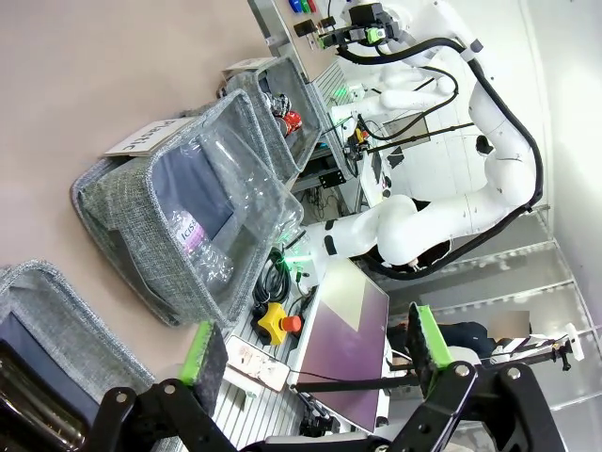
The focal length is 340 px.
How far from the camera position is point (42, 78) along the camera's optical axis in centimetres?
28.0

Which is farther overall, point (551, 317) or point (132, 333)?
point (551, 317)

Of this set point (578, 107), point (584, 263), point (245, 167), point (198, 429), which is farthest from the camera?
point (584, 263)

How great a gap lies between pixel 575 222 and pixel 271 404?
323.3cm

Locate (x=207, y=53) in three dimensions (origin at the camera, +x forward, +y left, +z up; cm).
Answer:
(60.1, 18.7, 35.4)

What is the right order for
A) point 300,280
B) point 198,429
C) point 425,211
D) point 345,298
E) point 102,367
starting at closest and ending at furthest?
1. point 198,429
2. point 102,367
3. point 425,211
4. point 300,280
5. point 345,298

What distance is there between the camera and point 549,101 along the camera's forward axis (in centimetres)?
237.7

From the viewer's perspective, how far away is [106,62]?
1.222 feet

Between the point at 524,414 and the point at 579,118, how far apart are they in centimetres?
298.3

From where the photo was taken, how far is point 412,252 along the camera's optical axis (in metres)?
0.831

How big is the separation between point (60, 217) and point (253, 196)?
1.135 ft

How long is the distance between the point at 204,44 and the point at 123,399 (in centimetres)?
68.0

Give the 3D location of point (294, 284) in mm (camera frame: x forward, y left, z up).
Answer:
(991, 18, -157)

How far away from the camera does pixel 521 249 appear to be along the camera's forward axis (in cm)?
312.8

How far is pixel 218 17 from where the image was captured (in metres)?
0.662

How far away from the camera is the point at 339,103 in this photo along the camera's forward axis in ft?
7.160

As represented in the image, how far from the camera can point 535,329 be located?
2.402 metres

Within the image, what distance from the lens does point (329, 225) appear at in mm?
967

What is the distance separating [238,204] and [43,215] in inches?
13.74

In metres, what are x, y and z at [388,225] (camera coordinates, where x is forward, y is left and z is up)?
(0.854, -0.224, 0.014)

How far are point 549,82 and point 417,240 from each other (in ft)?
8.908

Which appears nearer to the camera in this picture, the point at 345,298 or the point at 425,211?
the point at 425,211

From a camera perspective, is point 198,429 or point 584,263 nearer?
point 198,429
